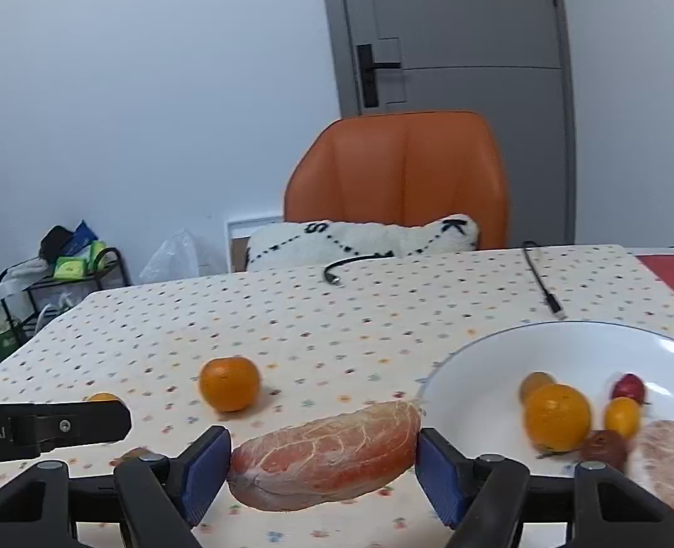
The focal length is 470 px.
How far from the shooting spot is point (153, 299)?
1.779 feet

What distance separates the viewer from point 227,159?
5.717ft

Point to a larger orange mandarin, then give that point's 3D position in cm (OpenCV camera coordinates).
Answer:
(230, 384), at (-7.0, 7.1, 29.6)

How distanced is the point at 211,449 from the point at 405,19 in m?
1.722

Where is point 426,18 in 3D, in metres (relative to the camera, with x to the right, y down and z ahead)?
(0.323, -0.929, 1.499)

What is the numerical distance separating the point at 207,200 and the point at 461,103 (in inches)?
40.78

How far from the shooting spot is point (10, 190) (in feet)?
5.923

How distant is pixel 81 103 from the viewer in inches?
65.57

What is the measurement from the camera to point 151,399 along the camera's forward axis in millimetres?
336

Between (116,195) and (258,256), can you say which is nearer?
(258,256)

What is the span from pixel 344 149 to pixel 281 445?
929mm

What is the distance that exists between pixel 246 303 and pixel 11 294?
6.168 feet

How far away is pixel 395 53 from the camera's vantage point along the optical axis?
1.558 meters

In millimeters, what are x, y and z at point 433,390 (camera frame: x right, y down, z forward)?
(53, 63, 247)

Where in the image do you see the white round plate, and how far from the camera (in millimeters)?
(488, 406), 260 millimeters

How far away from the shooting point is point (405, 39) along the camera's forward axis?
153.5 centimetres

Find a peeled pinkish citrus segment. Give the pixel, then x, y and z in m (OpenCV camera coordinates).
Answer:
(324, 456), at (-0.003, 0.048, 0.119)

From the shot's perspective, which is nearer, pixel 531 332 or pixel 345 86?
pixel 531 332

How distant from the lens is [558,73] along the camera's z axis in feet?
5.003

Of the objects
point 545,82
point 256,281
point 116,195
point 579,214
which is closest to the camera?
point 256,281
